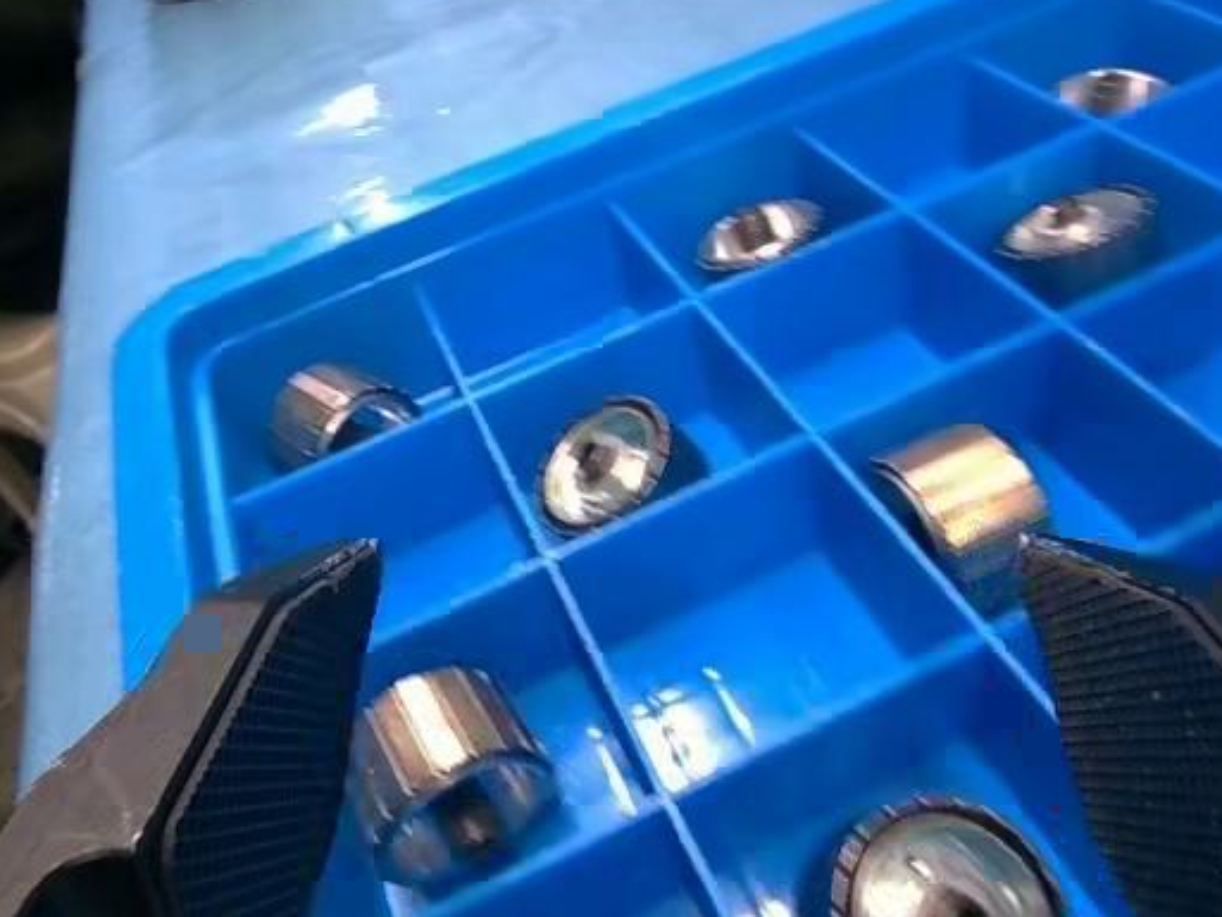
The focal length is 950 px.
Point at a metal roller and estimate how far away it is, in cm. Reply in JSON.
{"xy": [451, 777], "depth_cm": 15.1}
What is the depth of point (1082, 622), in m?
0.090
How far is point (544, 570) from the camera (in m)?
0.174
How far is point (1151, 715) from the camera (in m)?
0.079
